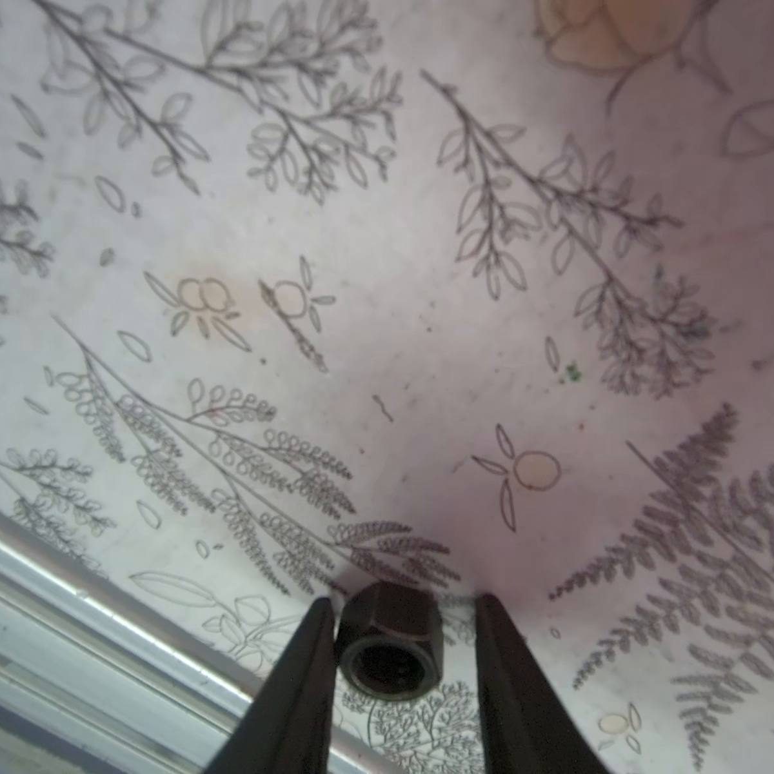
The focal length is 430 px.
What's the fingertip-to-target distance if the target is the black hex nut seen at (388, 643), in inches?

Approx. 0.3 inches

